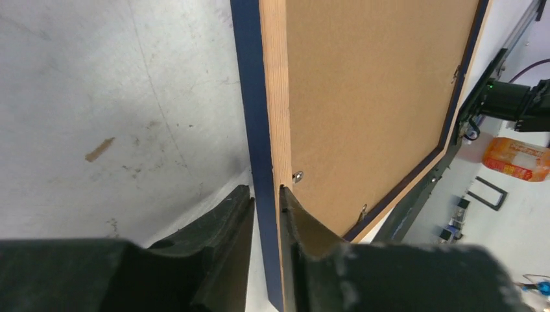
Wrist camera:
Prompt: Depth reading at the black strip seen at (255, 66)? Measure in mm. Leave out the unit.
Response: 129

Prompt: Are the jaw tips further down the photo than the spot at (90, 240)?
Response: no

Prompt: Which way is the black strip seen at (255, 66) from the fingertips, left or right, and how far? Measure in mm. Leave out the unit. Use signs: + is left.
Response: 4

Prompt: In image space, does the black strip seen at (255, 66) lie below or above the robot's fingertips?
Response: above

